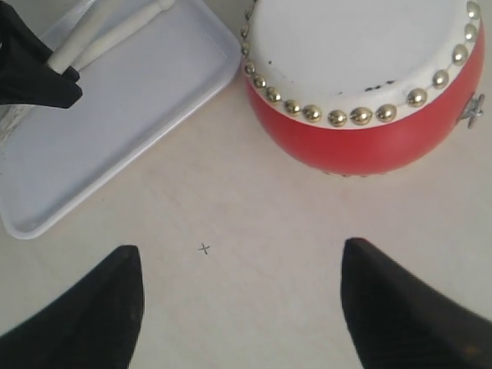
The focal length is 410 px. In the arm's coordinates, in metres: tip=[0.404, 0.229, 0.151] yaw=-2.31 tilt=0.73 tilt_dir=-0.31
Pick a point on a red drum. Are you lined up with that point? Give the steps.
Red drum: pixel (370, 146)
Going straight down, the gripper lands at: (319, 279)
Offset right in the picture ≈ 0.039 m
Offset up in the picture ≈ 0.067 m
Picture right, in the arm's axes = (cos(yaw), sin(yaw)) = (cos(-2.31), sin(-2.31)) = (-0.674, -0.739)
Picture up, in the arm's axes = (-sin(yaw), cos(yaw)) = (0.739, -0.674)
Move = offset right * picture right + offset up * picture up = 0.039 * (-0.674, -0.739) + 0.067 * (0.739, -0.674) = (0.023, -0.074) m
New position = tip + move = (0.404, 0.229) + (0.023, -0.074) = (0.427, 0.155) m
Distance to move = sqrt(0.023^2 + (-0.074)^2) = 0.077 m
Lined up (within 0.02 m)? 0.077 >= 0.02, so no
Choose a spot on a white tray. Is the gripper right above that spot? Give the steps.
White tray: pixel (128, 133)
Going straight down, the gripper lands at: (319, 279)
Offset right in the picture ≈ -0.161 m
Offset up in the picture ≈ 0.122 m
Picture right, in the arm's axes = (cos(yaw), sin(yaw)) = (cos(-2.31), sin(-2.31)) = (-0.674, -0.739)
Picture up, in the arm's axes = (-sin(yaw), cos(yaw)) = (0.739, -0.674)
Move = offset right * picture right + offset up * picture up = -0.161 * (-0.674, -0.739) + 0.122 * (0.739, -0.674) = (0.199, 0.037) m
New position = tip + move = (0.404, 0.229) + (0.199, 0.037) = (0.603, 0.266) m
Distance to move = sqrt(0.199^2 + 0.037^2) = 0.202 m
Lined up (within 0.02 m)? 0.202 >= 0.02, so no
